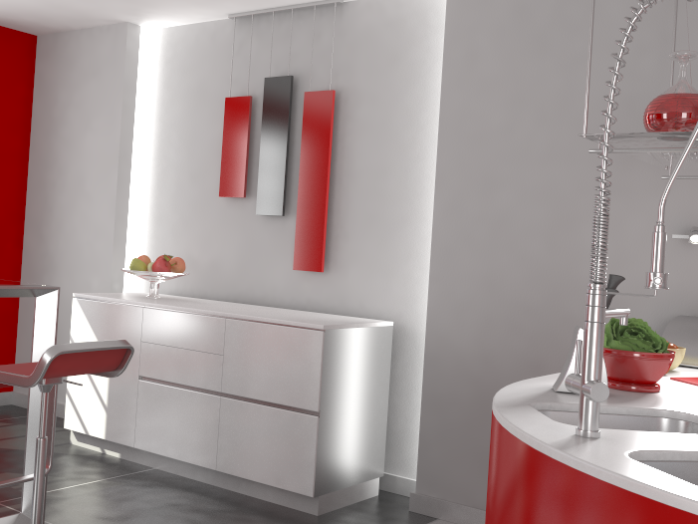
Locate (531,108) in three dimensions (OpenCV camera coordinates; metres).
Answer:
(0.82, -0.69, 4.01)

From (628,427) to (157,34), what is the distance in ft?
14.4

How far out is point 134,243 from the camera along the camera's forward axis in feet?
18.9

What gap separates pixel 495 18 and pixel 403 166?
35.5 inches

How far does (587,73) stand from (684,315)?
4.38ft

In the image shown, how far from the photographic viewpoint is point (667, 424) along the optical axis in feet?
7.44

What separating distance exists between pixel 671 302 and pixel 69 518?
8.80 ft

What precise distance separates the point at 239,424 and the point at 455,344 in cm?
112

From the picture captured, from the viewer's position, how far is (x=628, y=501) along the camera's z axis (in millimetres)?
1495

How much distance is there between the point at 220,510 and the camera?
4.06m

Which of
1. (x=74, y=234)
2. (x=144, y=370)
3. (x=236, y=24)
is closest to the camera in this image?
(x=144, y=370)

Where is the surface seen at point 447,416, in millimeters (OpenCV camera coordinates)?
(462, 728, 4206)

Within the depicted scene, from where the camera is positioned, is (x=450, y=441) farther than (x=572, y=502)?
Yes

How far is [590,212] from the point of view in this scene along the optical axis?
384 centimetres

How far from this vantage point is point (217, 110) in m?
5.38

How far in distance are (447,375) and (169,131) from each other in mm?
2538

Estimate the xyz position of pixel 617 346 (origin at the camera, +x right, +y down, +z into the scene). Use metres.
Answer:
(0.76, 0.24, 2.55)

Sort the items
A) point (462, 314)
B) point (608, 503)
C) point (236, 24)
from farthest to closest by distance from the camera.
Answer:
point (236, 24), point (462, 314), point (608, 503)

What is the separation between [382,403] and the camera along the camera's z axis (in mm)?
4506

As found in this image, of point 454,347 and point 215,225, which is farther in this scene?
point 215,225

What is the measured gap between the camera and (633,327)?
2.63 metres

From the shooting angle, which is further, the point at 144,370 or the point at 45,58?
the point at 45,58

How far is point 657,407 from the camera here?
2.29 metres
